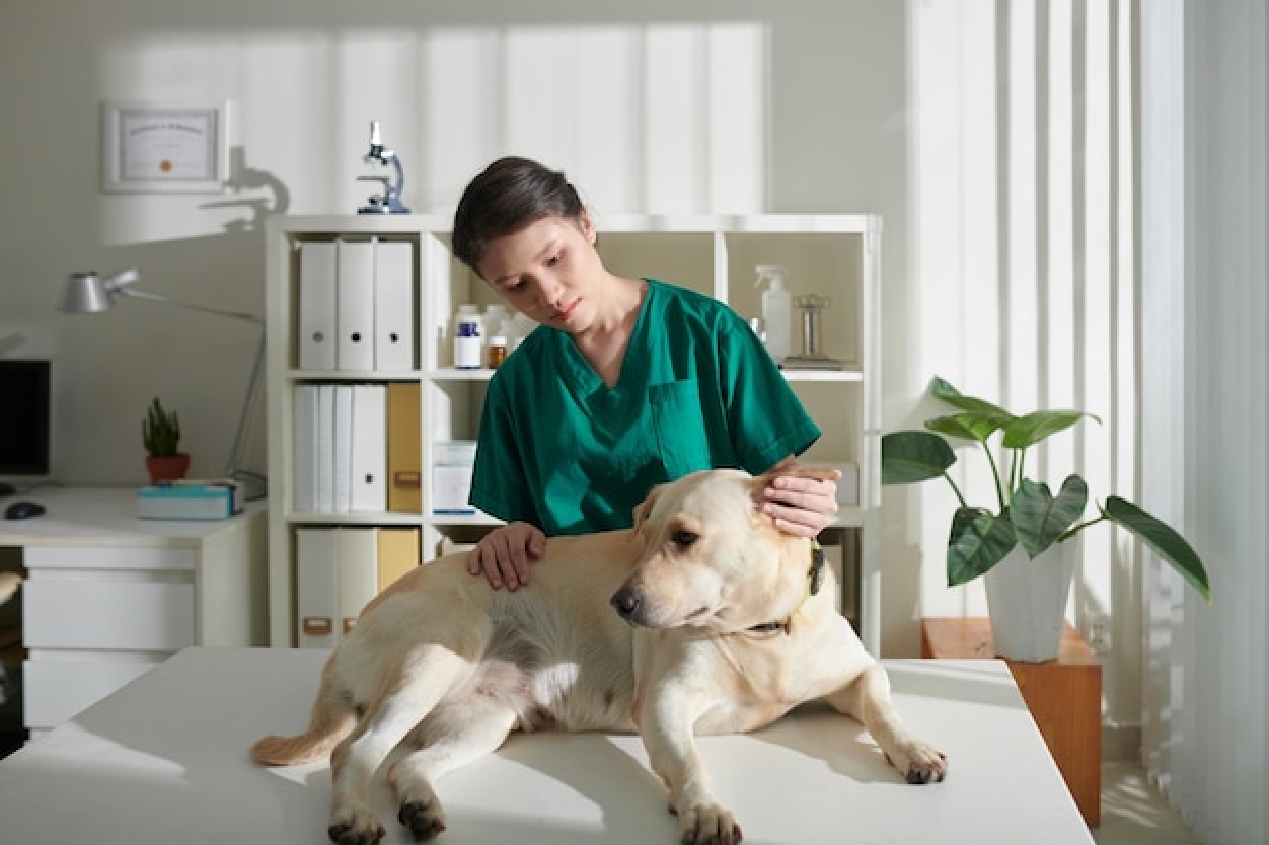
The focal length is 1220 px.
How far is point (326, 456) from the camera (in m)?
3.164
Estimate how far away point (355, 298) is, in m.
3.127
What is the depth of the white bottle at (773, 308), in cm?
320.3
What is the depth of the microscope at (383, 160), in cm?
323.8
